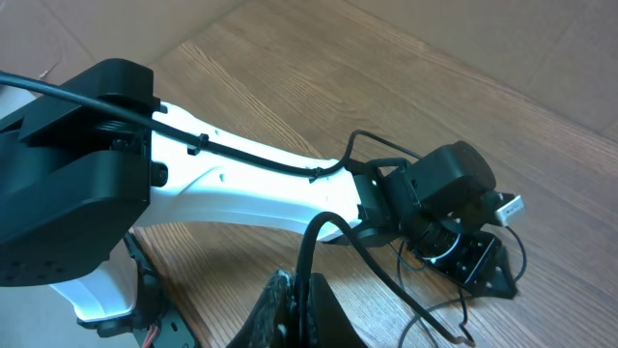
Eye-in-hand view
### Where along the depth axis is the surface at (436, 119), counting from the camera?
62.4 centimetres.

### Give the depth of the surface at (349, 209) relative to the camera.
26.4 centimetres.

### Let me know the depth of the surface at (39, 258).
16.3 centimetres.

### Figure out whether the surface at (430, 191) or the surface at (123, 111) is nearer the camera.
The surface at (123, 111).

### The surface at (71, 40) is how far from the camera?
68.8 centimetres.

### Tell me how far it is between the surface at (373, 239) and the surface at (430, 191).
6.9 centimetres.

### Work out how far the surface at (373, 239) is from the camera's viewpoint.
29.5 centimetres.

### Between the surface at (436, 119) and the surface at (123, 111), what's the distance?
58.4 centimetres.

